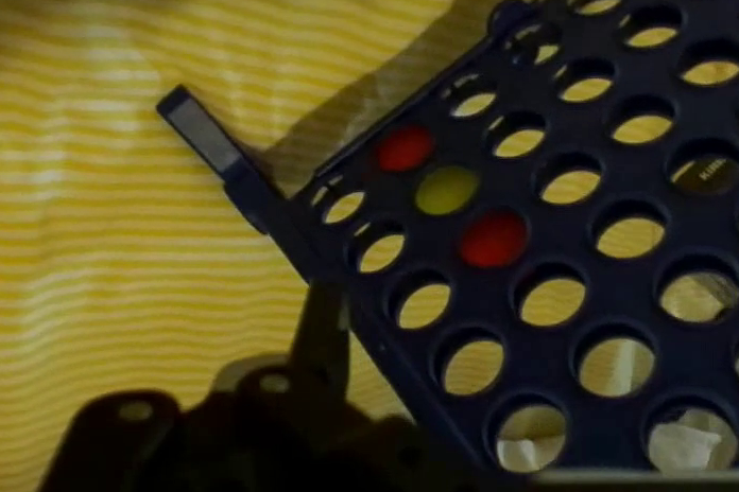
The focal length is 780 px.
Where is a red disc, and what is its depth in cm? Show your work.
Position in the image: (494, 236)
Opposite edges: (471, 264), (519, 216)
Span in pixels = √((519 - 471)² + (264 - 216)²) = 68 px
Actual span ≈ 2.5 cm
Distance from the camera = focal length · actual span / span in pixels = 780 · 2.5 / 68 = 28.7 cm
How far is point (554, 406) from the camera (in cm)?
23.9
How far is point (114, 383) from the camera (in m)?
0.38
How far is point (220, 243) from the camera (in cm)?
37.1
